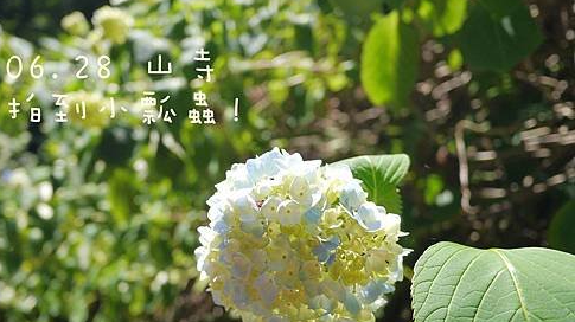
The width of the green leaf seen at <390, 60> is 6.2 cm.
